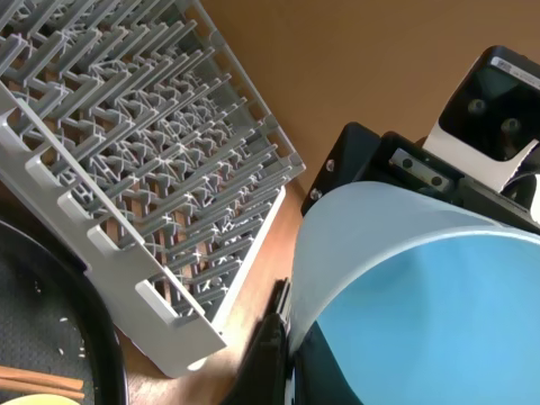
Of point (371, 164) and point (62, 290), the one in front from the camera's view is point (371, 164).
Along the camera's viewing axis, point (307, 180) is 860 millimeters out.
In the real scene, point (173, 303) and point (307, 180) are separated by 533 millimeters, point to point.
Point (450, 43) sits 633 millimeters from the camera.
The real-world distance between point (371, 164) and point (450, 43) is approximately 551 millimeters.
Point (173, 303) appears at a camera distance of 388 millimeters.
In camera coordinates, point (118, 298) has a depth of 389 millimeters.
